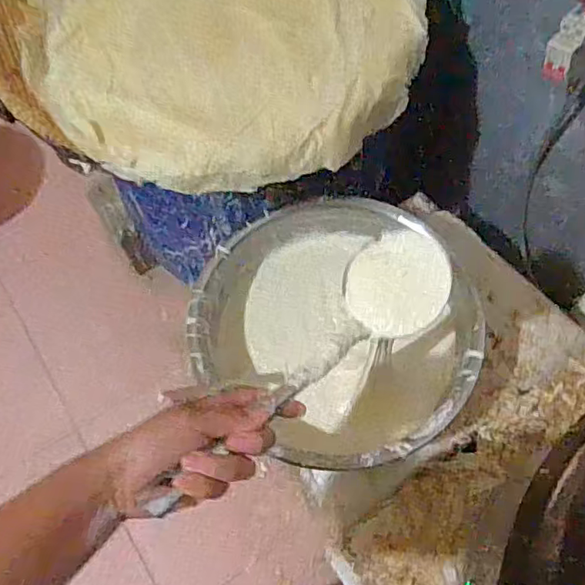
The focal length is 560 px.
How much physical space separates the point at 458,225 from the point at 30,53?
0.679m

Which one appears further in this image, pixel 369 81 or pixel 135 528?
pixel 135 528

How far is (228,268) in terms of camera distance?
2.665 feet

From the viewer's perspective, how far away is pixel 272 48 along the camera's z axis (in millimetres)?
778

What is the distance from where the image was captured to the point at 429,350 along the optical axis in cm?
80.2

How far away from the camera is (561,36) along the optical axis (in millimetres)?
673

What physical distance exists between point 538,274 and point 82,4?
0.882 m

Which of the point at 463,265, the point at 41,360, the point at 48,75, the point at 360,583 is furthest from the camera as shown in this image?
the point at 41,360

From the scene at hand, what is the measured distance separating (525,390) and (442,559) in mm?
270

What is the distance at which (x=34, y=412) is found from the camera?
1574mm

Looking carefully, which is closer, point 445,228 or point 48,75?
point 48,75

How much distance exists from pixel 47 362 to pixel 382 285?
4.187ft

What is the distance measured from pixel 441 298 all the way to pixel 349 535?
38.4 centimetres

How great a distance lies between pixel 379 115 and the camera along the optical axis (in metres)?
0.765

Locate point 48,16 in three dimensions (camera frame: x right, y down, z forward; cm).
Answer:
(-33.0, -37.9, 82.5)

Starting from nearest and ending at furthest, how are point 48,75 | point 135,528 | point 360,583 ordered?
point 360,583 → point 48,75 → point 135,528

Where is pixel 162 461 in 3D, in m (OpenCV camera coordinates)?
(-0.095, 0.125, 0.427)

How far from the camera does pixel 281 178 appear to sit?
2.441 ft

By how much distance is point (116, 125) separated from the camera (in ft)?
2.465

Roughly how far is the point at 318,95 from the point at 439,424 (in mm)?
448

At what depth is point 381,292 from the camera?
55.7 centimetres

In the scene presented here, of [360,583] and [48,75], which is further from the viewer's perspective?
[48,75]

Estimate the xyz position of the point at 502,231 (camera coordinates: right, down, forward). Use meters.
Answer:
(0.422, -0.123, 1.090)
